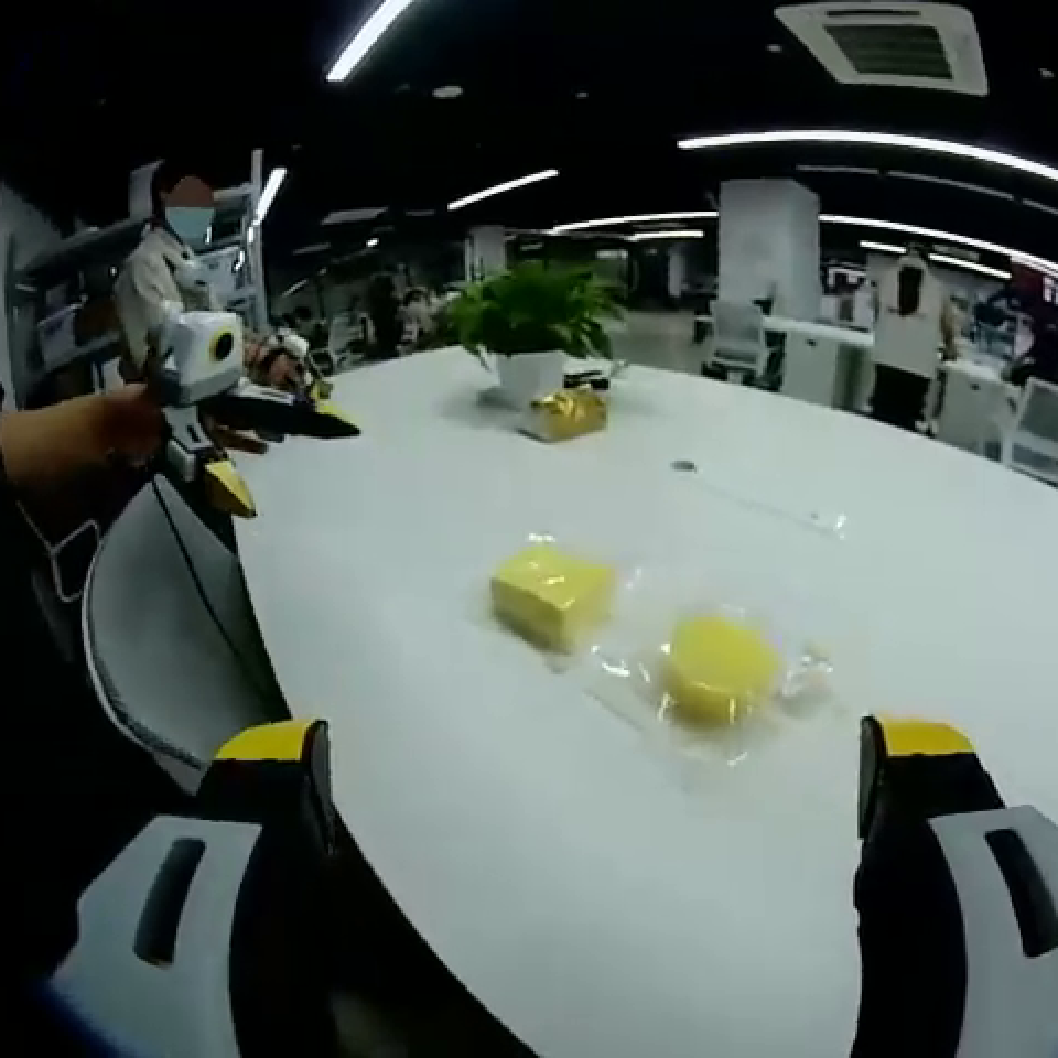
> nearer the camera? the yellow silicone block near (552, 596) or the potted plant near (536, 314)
That's the yellow silicone block.
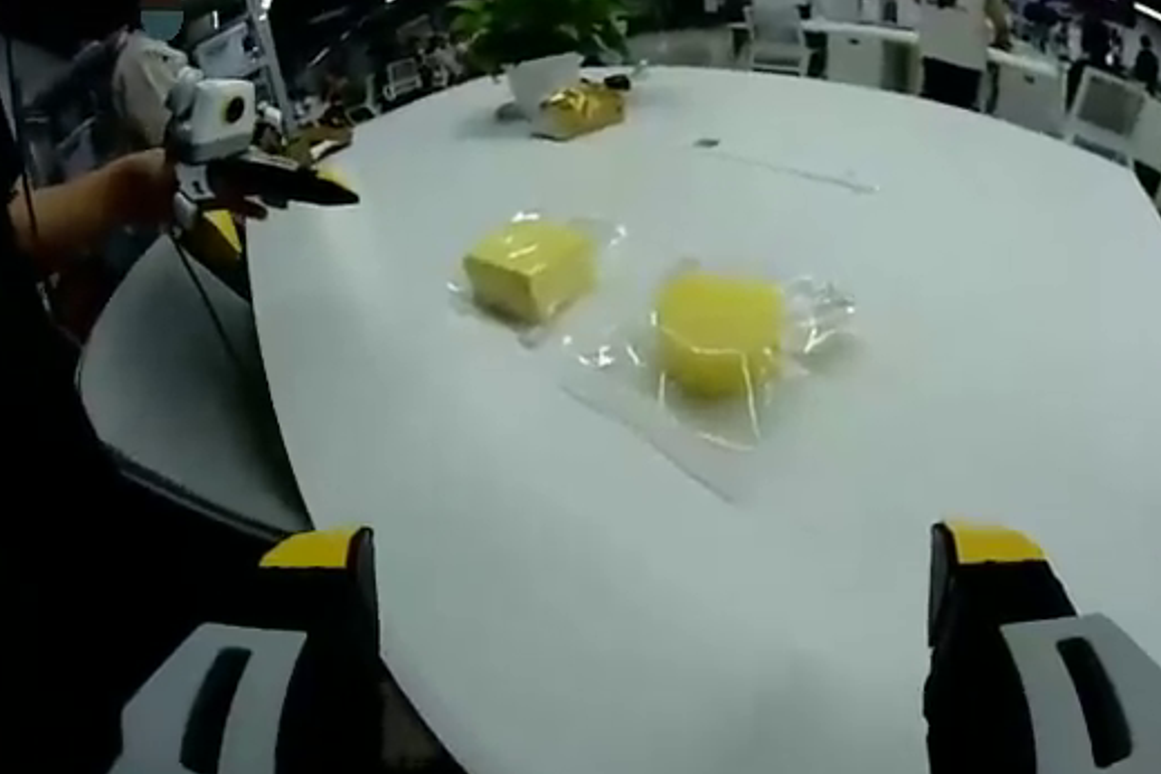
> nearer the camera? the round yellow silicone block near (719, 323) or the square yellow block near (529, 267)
That's the round yellow silicone block.
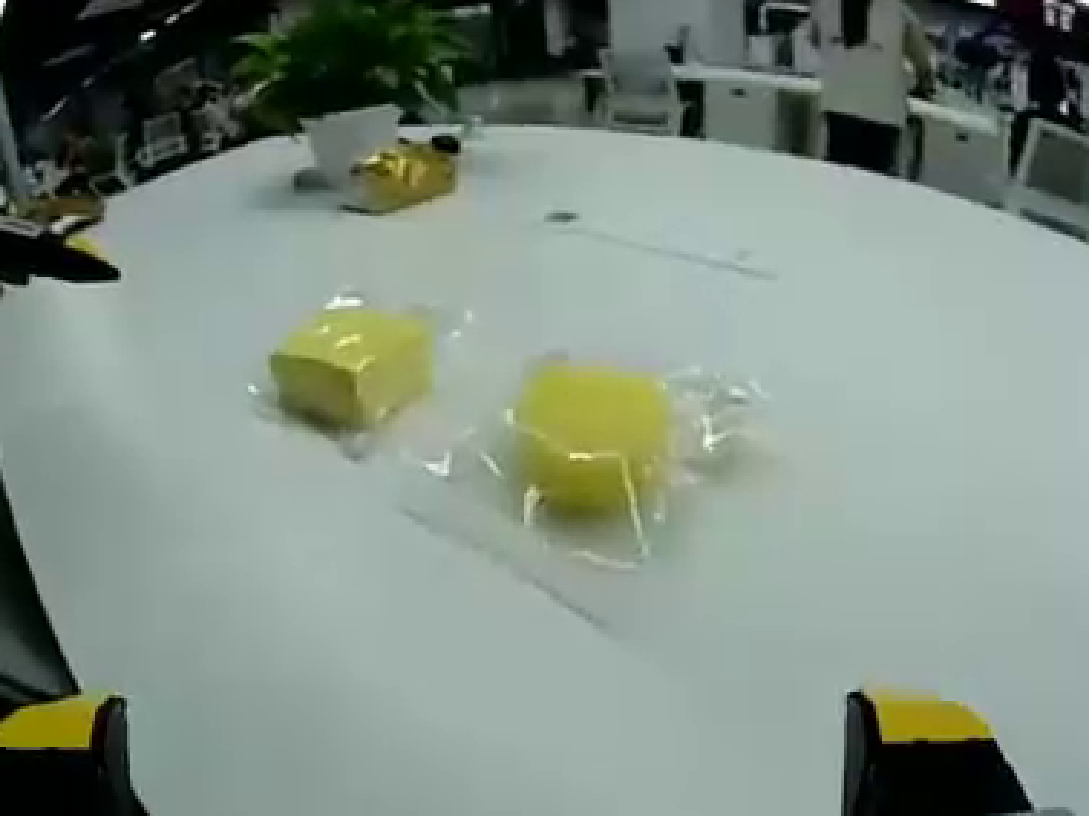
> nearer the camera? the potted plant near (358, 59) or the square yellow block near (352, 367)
That's the square yellow block.
